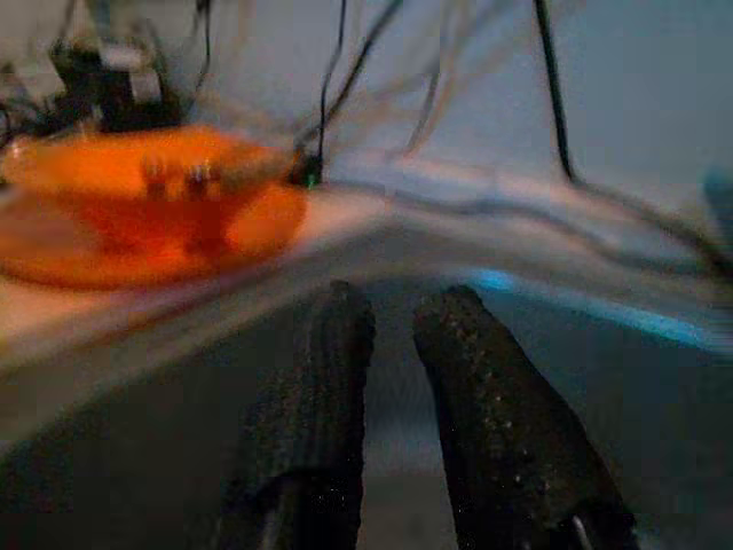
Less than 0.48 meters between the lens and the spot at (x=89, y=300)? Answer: yes
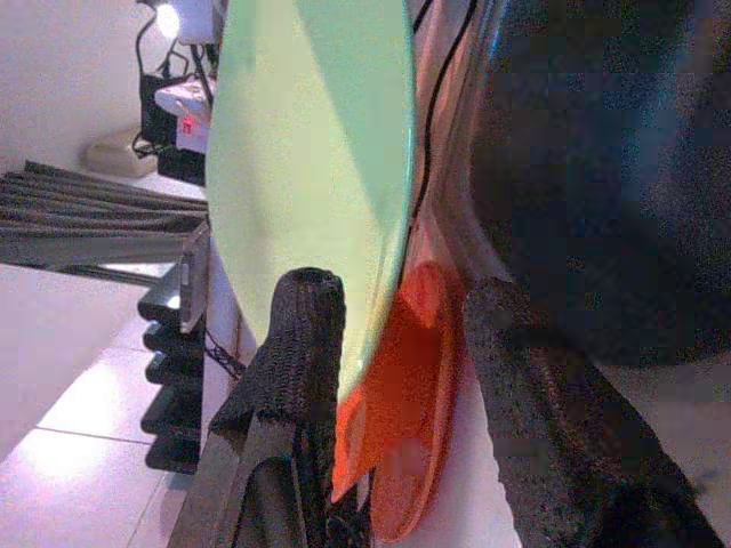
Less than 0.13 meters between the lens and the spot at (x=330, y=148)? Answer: no
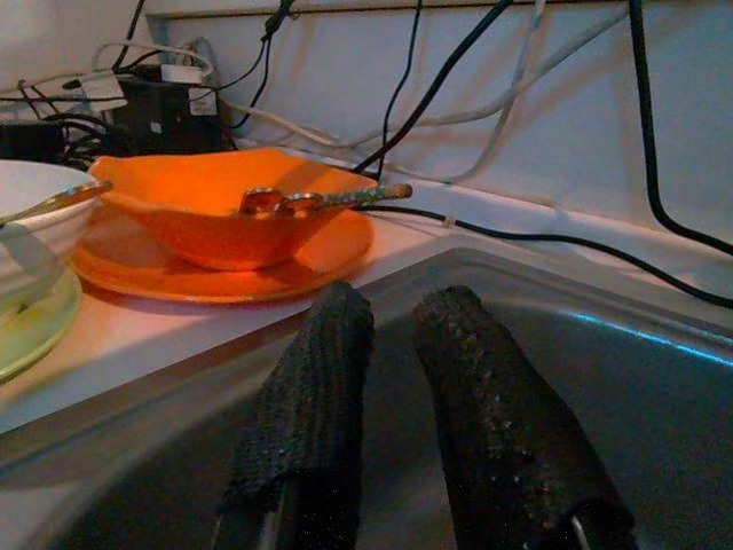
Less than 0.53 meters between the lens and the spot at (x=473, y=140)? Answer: yes
